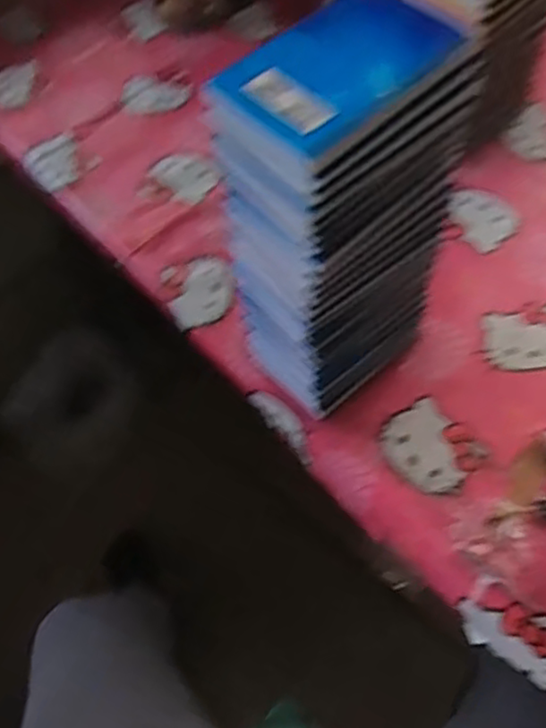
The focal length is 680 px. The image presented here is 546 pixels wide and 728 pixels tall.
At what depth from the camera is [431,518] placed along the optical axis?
0.533 metres

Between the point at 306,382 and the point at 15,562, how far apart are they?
97.4 centimetres

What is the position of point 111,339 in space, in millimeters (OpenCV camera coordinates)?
(-304, -45, 1287)

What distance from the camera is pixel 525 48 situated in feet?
2.240

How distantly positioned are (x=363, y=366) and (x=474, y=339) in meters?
0.115

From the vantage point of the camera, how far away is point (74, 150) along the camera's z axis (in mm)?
768

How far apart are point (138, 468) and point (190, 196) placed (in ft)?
2.502

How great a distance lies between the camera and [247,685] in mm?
1116

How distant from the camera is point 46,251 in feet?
3.818

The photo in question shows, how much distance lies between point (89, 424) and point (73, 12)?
70.4 centimetres

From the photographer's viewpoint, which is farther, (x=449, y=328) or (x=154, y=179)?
(x=154, y=179)

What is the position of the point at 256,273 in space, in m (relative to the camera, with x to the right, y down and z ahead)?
(-0.012, -0.064, 0.488)

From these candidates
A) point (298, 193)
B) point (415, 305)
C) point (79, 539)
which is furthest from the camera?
point (79, 539)

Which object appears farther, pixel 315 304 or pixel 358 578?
pixel 358 578

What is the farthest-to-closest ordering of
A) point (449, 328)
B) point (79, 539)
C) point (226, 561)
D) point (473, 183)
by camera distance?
point (79, 539) > point (226, 561) > point (473, 183) > point (449, 328)

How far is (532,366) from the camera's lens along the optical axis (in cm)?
60.0

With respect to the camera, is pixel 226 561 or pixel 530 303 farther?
pixel 226 561

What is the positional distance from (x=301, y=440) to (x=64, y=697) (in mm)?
302

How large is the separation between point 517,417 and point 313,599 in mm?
688

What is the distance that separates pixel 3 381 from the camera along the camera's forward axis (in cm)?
120.6

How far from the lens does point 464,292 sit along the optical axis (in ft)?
2.096

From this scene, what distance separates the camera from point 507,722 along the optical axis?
54.8cm

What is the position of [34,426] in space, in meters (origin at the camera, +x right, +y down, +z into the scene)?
(-0.440, 0.116, 1.252)
